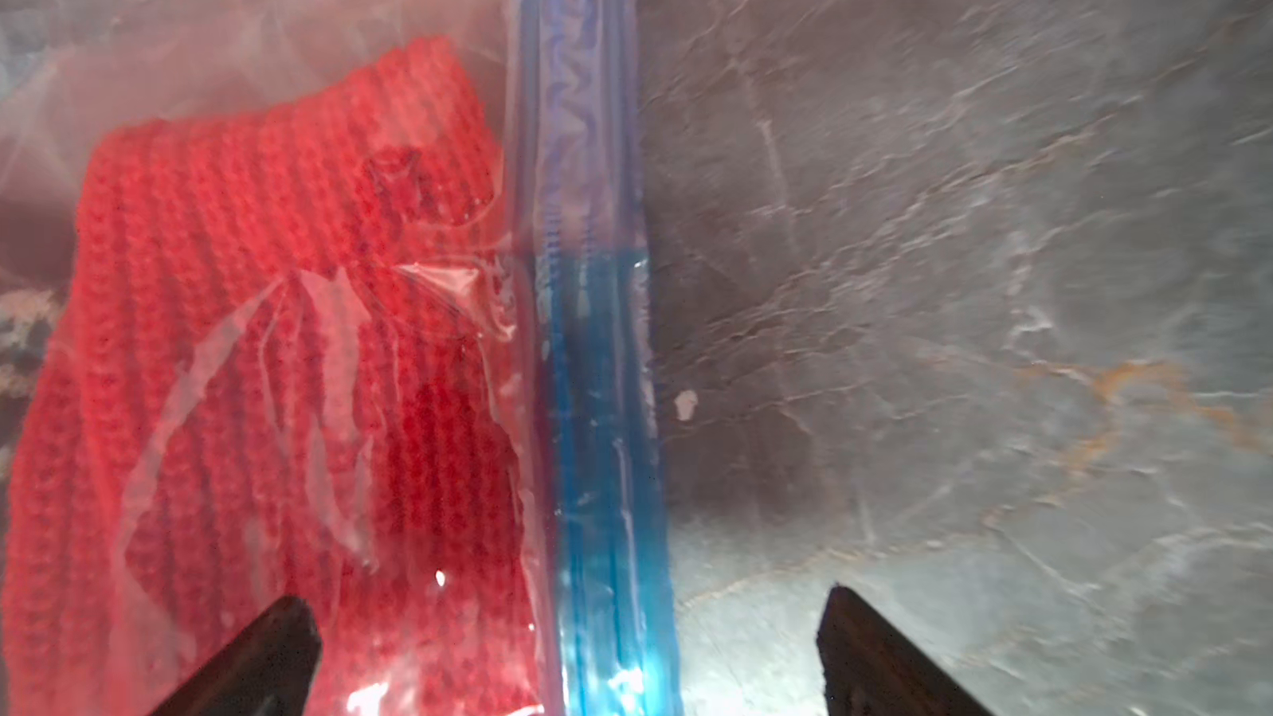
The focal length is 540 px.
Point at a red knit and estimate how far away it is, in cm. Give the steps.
Pixel: (264, 443)
Endpoints: (27, 420), (497, 417)
Apparent size = √((497 - 27)² + (420 - 417)²) = 470 px
Physical size ≈ 11.0 cm
Distance from the camera = focal length · physical size / apparent size = 540 · 11.0 / 470 = 12.6 cm
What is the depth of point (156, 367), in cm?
12.0
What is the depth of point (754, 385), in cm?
13.7
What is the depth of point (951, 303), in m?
0.130
